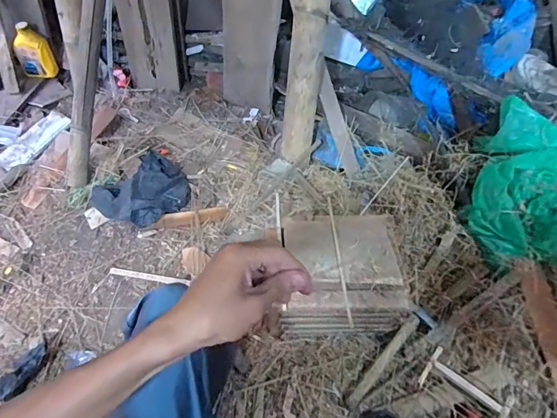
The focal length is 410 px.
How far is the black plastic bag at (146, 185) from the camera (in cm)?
110.6
